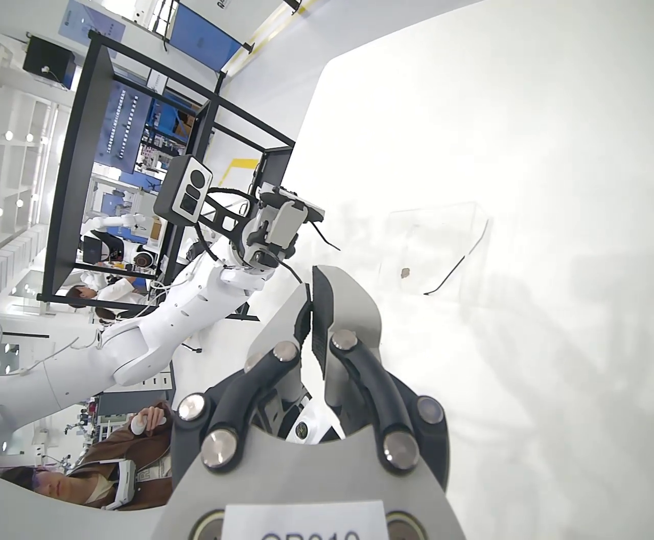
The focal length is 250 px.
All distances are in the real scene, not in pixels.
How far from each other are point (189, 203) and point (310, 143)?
370 millimetres

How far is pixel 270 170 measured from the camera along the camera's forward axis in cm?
110.6

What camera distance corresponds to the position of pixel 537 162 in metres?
0.22

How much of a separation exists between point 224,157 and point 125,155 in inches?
49.98

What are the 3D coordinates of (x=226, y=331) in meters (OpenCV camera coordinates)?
(-0.748, 0.509, 2.001)

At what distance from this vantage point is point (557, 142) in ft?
0.68

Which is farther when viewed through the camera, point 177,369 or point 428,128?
point 177,369

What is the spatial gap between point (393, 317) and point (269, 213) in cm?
19.4

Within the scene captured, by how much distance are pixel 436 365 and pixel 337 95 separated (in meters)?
0.53

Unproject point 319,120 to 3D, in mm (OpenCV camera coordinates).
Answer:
(1, -323, 532)

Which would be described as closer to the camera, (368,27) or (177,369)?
(368,27)

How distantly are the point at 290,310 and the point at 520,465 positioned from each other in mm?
245

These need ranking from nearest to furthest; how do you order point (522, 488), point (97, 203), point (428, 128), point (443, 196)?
point (522, 488)
point (443, 196)
point (428, 128)
point (97, 203)

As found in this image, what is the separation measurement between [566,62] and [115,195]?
13.480ft

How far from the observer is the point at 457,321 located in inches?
9.89

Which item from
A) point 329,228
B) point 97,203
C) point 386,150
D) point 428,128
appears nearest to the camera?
point 428,128

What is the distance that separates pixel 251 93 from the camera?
291.9 centimetres

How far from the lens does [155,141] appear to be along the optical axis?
2.90 metres

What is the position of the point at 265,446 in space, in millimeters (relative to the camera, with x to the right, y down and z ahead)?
(-13, 45, 62)

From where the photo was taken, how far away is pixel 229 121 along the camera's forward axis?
2.92 m

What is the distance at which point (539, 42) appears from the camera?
226 mm

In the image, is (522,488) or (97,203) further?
(97,203)

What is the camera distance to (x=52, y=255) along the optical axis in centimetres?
68.7
